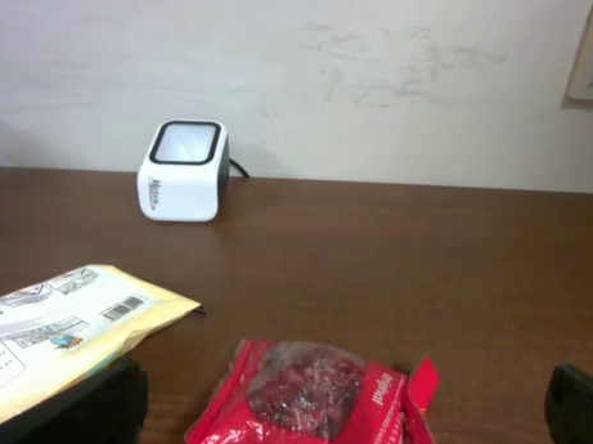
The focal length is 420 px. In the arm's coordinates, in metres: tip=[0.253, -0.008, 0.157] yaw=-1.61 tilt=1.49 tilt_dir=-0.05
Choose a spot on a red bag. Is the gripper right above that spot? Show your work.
Red bag: at (306, 404)
Where the gripper would land: below the image
Offset right in the image ≈ -0.016 m
Offset up in the image ≈ 0.098 m
Image right, in the arm's axes = (cos(yaw), sin(yaw)) = (cos(-1.61), sin(-1.61)) = (-0.039, -0.999)
Image up, in the arm's axes = (-sin(yaw), cos(yaw)) = (0.999, -0.039)
Move = offset right · image right + offset up · image up = -0.016 · (-0.039, -0.999) + 0.098 · (0.999, -0.039) = (0.099, 0.012) m
Target = tip + move = (0.253, -0.008) + (0.099, 0.012) = (0.352, 0.004) m
Length of the move = √(0.099² + 0.012²) = 0.100 m
Lined up (within 0.02 m)? 0.100 ≥ 0.02, so no
